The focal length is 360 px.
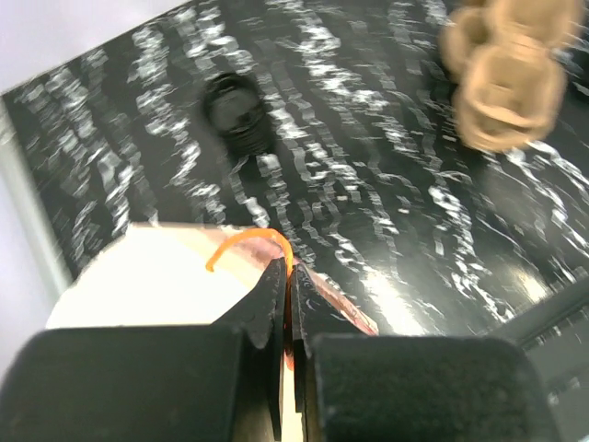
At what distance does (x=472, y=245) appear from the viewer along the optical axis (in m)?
0.504

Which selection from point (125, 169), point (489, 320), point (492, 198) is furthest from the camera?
point (125, 169)

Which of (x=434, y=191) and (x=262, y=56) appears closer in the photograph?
(x=434, y=191)

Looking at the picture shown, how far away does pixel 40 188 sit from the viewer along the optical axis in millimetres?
555

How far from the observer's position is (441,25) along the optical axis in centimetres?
58.7

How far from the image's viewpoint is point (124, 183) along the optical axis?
550mm

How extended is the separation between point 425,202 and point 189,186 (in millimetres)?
352

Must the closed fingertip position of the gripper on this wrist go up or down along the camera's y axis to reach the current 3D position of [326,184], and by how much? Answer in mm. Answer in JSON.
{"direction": "up", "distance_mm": 78}

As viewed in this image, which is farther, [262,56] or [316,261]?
[262,56]

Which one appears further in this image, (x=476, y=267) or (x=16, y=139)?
(x=16, y=139)

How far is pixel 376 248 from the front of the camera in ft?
1.670

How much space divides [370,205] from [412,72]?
0.234 m

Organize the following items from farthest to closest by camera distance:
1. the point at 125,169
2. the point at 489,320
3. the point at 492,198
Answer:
the point at 125,169
the point at 492,198
the point at 489,320

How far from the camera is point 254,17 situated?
60.8cm

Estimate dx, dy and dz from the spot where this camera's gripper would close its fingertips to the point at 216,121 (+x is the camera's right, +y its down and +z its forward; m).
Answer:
(-0.105, -0.159, 0.336)

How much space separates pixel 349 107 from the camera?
1.840 feet

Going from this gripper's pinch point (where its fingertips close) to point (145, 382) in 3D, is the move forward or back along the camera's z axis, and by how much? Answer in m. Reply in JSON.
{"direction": "back", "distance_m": 0.117}

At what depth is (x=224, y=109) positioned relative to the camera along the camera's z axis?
49.0 centimetres

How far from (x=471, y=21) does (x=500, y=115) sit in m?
0.188

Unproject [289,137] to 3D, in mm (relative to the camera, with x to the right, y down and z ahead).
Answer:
(-10, -134, 554)

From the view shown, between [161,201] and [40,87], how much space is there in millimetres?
305

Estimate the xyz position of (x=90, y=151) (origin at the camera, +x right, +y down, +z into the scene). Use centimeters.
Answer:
(-32.6, -11.6, 56.5)

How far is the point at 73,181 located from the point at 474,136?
0.594 m

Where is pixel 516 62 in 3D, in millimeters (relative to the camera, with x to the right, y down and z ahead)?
(280, -205, 449)

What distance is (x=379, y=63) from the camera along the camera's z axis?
576 millimetres

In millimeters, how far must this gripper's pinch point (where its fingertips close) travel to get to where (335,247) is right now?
368

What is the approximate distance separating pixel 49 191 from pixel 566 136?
795mm
